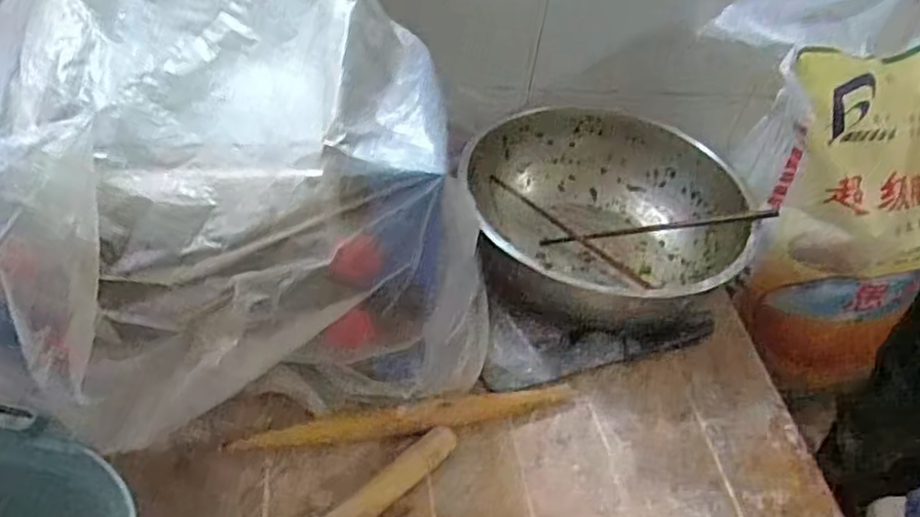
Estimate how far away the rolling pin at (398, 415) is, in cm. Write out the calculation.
Opposite edges: (223, 446), (571, 398)
Physical size ≈ 30.3 cm
Size in the image = √((571 - 223)² + (446 - 398)²) = 351 px
Focal length ≈ 690 px
Distance = focal length × physical size / size in the image = 690 × 30.3 / 351 = 59.6 cm
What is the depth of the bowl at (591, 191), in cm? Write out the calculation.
Opposite edges: (465, 166), (756, 229)
Physical size ≈ 32.2 cm
Size in the image = √((756 - 465)² + (229 - 166)²) = 298 px
Distance = focal length × physical size / size in the image = 690 × 32.2 / 298 = 74.6 cm
